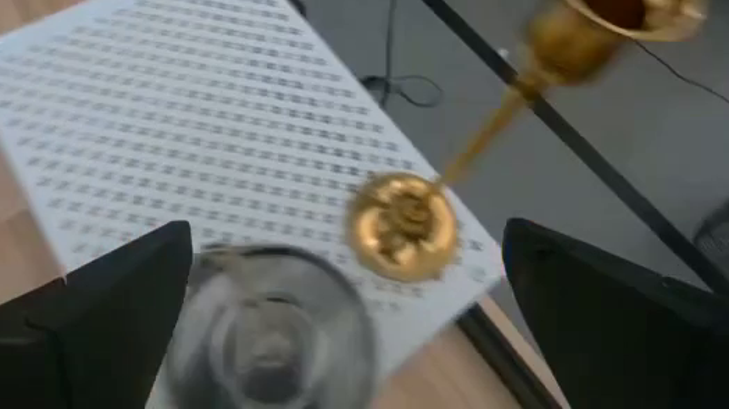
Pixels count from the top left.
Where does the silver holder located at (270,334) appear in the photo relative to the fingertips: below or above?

below

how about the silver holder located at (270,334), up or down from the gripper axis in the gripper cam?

down

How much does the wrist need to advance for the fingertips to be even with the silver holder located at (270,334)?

9.5 cm

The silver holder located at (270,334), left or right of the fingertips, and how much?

3.0 cm left

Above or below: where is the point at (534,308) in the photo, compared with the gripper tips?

below

